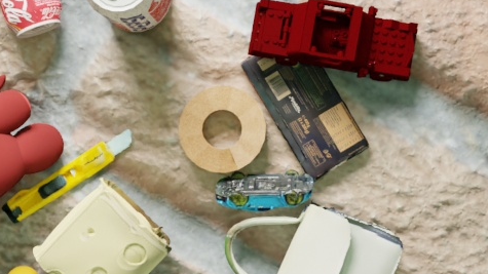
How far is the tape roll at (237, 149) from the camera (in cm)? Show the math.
Edges: (222, 85), (222, 173)
Real size across the line of sight ≈ 9.7 cm
Size in the image = 173 − 85 = 88 px
Focal length ≈ 940 px
Distance = focal length × real size ÷ size in the image = 940 × 9.7 ÷ 88 = 103.6 cm
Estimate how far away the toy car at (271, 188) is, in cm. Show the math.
Edges: (215, 191), (313, 189)
Real size across the line of sight ≈ 10.6 cm
Size in the image = √((313 − 215)² + (191 − 189)²) = 98 px
Distance = focal length × real size ÷ size in the image = 940 × 10.6 ÷ 98 = 101.7 cm
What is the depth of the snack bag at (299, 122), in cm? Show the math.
Edges: (250, 56), (322, 176)
Real size across the line of sight ≈ 15.2 cm
Size in the image = √((322 − 250)² + (176 − 56)²) = 140 px
Distance = focal length × real size ÷ size in the image = 940 × 15.2 ÷ 140 = 102.1 cm
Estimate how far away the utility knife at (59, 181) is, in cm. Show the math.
Edges: (6, 214), (132, 138)
Real size across the line of sight ≈ 16.7 cm
Size in the image = √((132 − 6)² + (214 − 138)²) = 147 px
Distance = focal length × real size ÷ size in the image = 940 × 16.7 ÷ 147 = 106.8 cm
